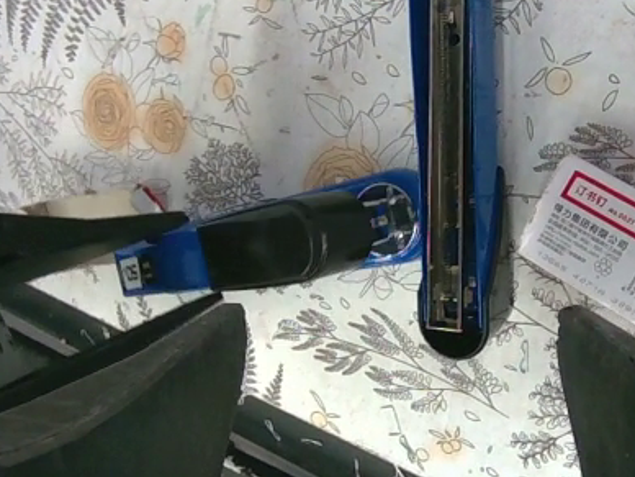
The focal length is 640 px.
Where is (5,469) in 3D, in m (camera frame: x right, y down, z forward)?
(-0.029, 0.022, 0.065)

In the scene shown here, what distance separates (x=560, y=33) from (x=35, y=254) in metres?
0.190

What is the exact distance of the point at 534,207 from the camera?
0.728 ft

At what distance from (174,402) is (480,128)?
0.470 ft

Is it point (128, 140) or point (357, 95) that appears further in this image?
point (128, 140)

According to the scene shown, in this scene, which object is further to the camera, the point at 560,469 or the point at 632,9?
the point at 560,469

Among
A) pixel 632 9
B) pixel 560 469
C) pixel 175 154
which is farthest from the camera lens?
pixel 175 154

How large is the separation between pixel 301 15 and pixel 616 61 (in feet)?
0.423

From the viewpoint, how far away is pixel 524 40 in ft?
0.709

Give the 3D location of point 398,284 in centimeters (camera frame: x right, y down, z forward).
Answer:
(3.3, 1.9, 25.9)

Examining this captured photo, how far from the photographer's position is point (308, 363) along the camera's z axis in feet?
0.958

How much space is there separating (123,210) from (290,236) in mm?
133

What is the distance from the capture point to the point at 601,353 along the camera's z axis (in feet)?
0.359

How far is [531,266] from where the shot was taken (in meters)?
0.226

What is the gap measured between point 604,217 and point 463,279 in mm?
51

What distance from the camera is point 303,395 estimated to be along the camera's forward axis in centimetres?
29.7

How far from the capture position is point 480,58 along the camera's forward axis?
207 millimetres

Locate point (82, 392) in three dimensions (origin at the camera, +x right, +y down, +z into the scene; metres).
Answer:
(-0.033, 0.022, 0.096)

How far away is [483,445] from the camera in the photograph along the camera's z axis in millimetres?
247

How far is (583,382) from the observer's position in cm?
12.0

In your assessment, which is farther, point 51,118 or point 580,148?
point 51,118

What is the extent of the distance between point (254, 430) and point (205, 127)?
0.154m

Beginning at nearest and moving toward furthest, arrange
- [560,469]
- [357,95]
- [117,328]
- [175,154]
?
1. [560,469]
2. [357,95]
3. [175,154]
4. [117,328]
